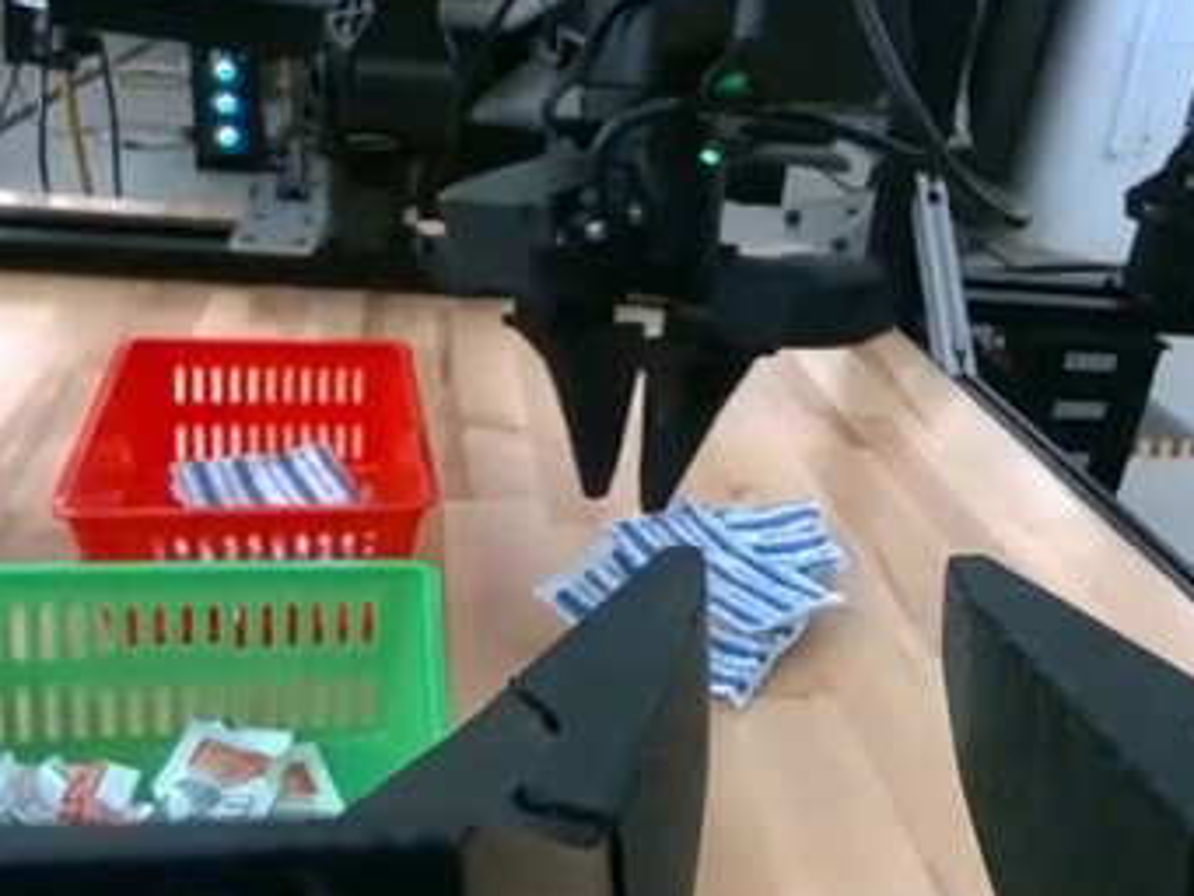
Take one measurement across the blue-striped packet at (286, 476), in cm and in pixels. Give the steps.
Real size: about 6.4 cm
Opposite edges: (173, 476), (351, 476)
Size in pixels = 351 - 173 = 178 px
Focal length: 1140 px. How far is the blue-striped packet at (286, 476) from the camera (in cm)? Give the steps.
Depth = focal length * real size / size in pixels = 1140 * 6.4 / 178 = 41.0 cm
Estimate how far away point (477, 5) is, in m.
1.063
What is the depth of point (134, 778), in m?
0.296
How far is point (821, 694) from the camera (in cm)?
40.0
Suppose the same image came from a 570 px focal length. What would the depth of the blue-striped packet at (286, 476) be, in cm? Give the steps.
Depth = focal length * real size / size in pixels = 570 * 6.4 / 178 = 20.5 cm
